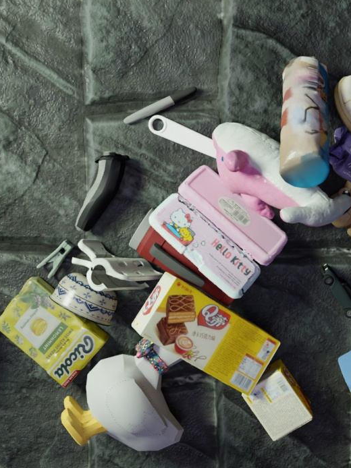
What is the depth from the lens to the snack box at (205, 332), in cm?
103.6
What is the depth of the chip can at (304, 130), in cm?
93.9
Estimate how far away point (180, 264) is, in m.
1.004
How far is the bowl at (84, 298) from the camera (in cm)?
107.3
